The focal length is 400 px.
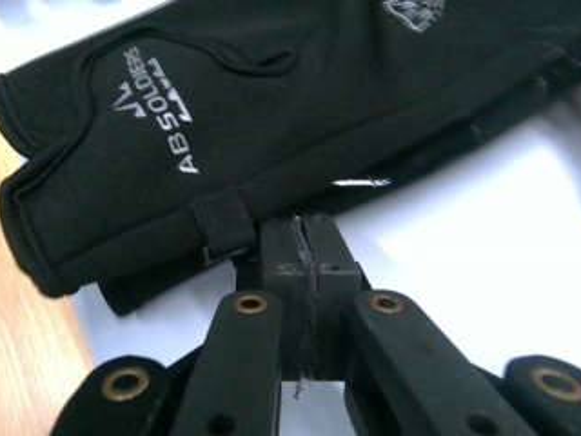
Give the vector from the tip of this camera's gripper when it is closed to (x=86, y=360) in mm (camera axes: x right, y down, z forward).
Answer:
(-70, 42, 17)

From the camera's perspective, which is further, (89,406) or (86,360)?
(86,360)

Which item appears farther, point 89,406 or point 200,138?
point 200,138

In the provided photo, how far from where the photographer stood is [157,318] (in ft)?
0.378

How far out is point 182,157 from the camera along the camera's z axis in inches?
4.00

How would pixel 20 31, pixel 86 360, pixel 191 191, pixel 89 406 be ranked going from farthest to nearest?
pixel 20 31 > pixel 86 360 > pixel 191 191 > pixel 89 406

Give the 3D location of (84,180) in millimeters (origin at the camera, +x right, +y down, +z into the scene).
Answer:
(-52, -9, 96)

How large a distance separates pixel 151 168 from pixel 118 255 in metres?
0.024

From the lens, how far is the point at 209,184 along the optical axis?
9.9 cm

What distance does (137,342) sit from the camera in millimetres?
113

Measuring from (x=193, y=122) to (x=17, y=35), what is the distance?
0.143 meters

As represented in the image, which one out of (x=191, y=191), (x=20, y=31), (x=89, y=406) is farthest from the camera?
(x=20, y=31)

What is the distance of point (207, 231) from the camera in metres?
0.094

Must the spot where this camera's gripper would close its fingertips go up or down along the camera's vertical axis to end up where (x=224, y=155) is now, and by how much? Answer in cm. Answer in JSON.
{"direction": "up", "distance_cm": 2.3}

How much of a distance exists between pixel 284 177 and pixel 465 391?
0.067 metres

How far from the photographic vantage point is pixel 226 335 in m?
0.063

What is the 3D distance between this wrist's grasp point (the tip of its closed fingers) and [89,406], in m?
0.070

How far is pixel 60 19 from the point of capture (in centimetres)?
18.4

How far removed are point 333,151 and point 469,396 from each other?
7.3 centimetres

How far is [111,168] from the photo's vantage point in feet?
0.320

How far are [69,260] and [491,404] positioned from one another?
0.086 metres

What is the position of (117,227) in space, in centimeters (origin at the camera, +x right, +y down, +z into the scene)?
(-4.2, 0.2, 9.2)

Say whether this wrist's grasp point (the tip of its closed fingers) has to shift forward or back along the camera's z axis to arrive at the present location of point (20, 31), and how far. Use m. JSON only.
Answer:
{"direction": "forward", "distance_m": 0.069}

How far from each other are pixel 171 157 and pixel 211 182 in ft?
0.042

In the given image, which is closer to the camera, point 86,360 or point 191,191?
point 191,191

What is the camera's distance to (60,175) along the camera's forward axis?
0.319 ft

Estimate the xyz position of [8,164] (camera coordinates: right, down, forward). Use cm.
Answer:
(-12.5, -2.4, 16.4)
